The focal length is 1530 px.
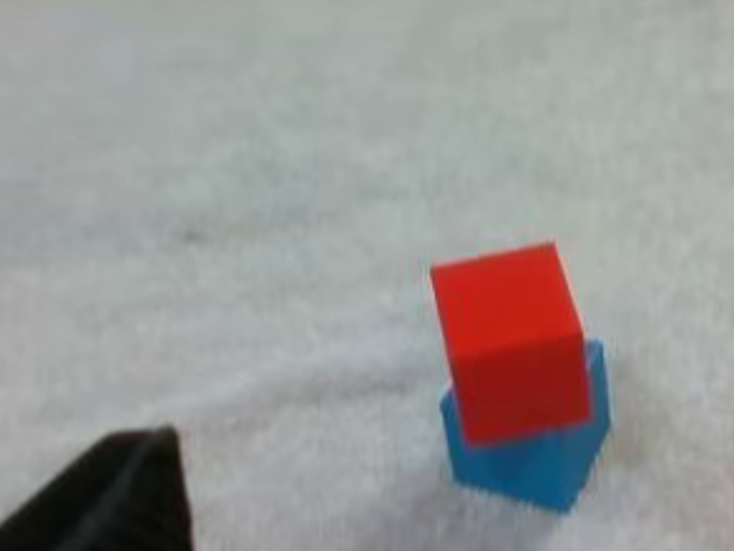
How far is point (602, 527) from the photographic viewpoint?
478mm

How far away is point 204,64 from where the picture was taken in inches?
27.52

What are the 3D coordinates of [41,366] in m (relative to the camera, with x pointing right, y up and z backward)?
(-0.117, -0.032, -0.570)

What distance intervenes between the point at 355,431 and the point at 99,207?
0.564 ft

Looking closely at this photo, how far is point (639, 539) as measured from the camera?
1.552 ft

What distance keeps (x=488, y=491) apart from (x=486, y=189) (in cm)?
15.2

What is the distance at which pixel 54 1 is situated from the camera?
75.6 centimetres

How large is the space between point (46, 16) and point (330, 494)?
0.342 m

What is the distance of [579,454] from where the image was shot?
0.482 m

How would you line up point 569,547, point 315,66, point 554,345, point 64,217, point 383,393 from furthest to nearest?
point 315,66 > point 64,217 > point 383,393 > point 569,547 > point 554,345

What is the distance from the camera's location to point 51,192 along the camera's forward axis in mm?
646

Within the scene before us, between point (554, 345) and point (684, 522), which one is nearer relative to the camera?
point (554, 345)

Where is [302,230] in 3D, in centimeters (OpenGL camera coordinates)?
(-2.5, 1.8, -60.4)

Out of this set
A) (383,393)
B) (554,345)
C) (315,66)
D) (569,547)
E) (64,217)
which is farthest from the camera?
(315,66)

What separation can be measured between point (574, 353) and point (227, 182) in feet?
0.767

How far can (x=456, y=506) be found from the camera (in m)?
0.493

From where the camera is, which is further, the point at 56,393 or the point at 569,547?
the point at 56,393

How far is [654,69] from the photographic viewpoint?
2.123ft

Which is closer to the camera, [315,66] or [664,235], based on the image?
[664,235]

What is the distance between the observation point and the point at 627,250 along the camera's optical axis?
56.8cm

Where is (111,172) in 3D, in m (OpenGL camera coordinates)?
(-0.106, 0.043, -0.650)

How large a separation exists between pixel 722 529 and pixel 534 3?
1.006ft

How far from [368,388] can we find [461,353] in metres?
0.106
